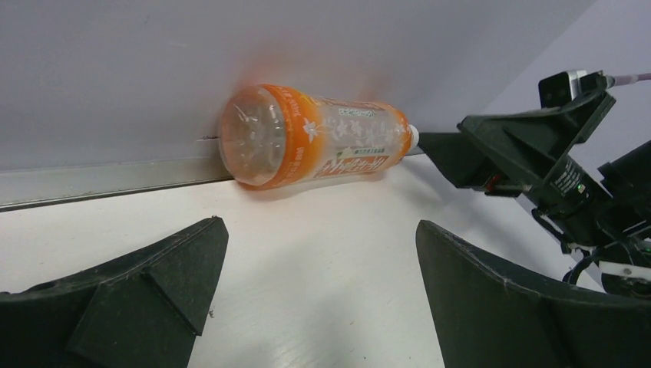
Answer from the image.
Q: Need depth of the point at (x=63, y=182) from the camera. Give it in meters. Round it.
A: 0.16 meters.
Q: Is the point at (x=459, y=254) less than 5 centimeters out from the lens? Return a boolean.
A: False
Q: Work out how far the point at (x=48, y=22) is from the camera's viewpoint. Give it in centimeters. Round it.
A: 13 centimeters.
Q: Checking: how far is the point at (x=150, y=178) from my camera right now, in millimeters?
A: 190 millimeters.
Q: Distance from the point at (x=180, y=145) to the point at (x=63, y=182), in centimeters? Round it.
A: 7 centimeters.
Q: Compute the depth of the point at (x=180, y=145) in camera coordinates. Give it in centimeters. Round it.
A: 22 centimeters.
